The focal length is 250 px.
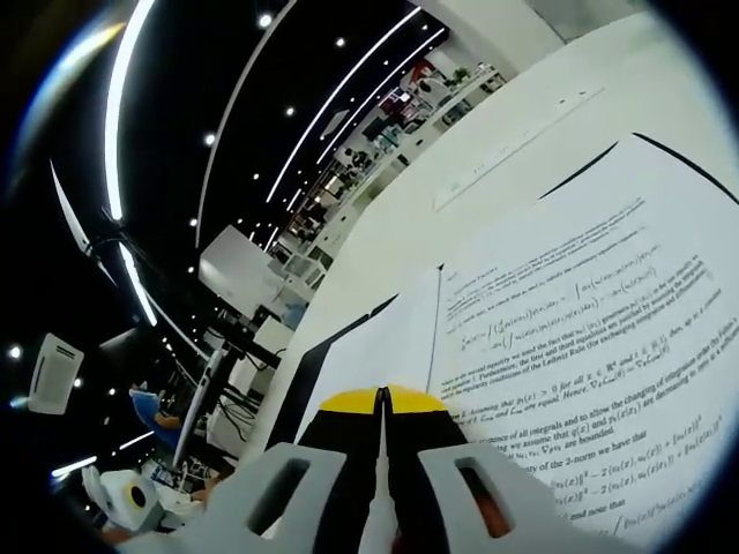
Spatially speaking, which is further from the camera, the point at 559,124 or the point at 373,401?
the point at 559,124

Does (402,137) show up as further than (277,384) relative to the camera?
Yes

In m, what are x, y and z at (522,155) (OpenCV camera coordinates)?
(0.159, -0.141, 0.208)

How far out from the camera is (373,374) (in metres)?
0.186

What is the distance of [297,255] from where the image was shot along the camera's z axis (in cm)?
305.0

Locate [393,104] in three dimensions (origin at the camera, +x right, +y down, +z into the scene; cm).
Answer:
(28.7, -346.7, 383.0)

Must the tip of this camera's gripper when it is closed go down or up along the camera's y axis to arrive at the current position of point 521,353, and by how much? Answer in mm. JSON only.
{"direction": "up", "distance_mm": 30}

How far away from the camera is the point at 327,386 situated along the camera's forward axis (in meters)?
0.246

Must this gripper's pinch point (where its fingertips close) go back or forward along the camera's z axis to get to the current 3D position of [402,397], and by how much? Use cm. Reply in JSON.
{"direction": "back", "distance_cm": 3.0}

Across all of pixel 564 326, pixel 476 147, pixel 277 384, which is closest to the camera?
pixel 564 326

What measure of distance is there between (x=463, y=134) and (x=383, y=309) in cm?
50.3

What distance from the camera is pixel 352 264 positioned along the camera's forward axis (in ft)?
1.724

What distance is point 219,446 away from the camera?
3.795ft

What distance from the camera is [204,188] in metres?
2.721

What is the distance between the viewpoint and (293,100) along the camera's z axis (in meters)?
3.223

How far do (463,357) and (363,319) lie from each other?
177mm

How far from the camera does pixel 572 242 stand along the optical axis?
0.098 m

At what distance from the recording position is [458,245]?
214 millimetres

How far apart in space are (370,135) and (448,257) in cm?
569.4

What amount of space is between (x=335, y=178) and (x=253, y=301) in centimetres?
324.4

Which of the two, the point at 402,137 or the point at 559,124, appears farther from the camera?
the point at 402,137

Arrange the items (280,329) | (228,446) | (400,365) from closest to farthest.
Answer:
(400,365) → (228,446) → (280,329)

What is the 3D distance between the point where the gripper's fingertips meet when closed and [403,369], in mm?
35

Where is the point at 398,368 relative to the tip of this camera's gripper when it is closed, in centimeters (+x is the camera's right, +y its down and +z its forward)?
(1.0, -0.1, 3.9)

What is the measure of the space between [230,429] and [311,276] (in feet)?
7.471

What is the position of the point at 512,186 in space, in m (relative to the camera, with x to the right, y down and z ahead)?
(0.127, -0.091, 0.195)

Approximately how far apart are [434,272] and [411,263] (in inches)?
2.76
